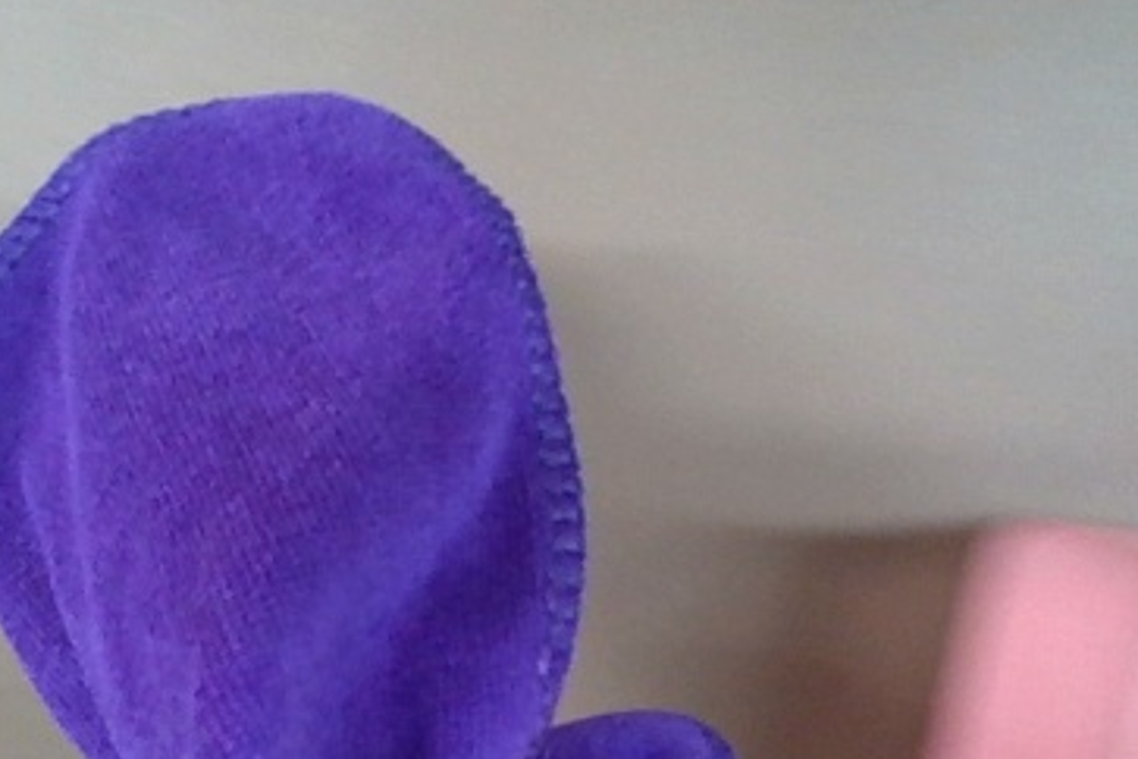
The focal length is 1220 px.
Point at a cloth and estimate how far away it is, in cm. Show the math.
Pixel: (239, 428)
Edges: (84, 754), (583, 566)
Span in the image = sqrt((583 - 84)**2 + (754 - 566)**2) = 533 px
Actual span ~ 7.0 cm
Distance from the camera = focal length * actual span / span in the image = 1220 * 7.0 / 533 = 16.0 cm
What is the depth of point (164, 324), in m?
0.152
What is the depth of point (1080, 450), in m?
0.325
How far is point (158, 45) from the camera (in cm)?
30.3
